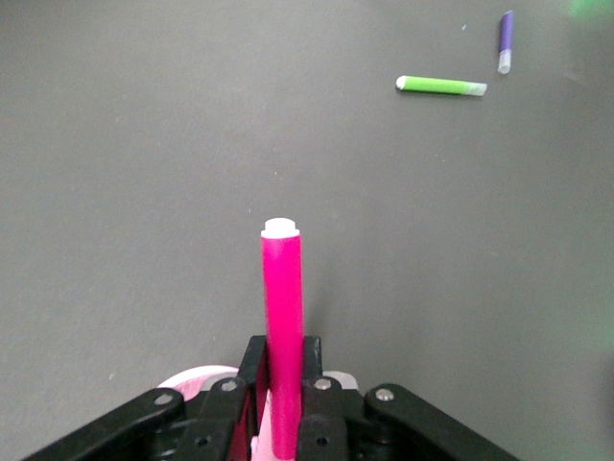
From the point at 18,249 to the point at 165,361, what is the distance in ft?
0.472

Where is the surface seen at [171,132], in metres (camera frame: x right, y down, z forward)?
(-0.135, -0.099, 0.359)

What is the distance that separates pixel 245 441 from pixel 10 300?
0.844ft

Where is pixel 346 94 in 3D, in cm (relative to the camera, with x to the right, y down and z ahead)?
(4.3, -16.5, 43.8)

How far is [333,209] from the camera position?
0.375 metres

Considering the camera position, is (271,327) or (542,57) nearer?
(271,327)

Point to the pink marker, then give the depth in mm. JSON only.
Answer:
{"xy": [283, 327], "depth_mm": 144}

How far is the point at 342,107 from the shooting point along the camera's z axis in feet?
1.409

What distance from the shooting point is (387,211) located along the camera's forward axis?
0.391 m

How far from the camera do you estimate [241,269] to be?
1.074 feet

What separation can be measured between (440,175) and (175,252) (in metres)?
0.302

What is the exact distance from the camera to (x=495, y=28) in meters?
0.573

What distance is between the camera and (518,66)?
1.808 ft

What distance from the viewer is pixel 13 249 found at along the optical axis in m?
0.285

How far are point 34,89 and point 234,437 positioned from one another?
15.18 inches

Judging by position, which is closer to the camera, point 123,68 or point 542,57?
point 123,68

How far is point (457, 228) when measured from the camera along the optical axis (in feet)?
1.337

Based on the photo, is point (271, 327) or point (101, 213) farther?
point (101, 213)
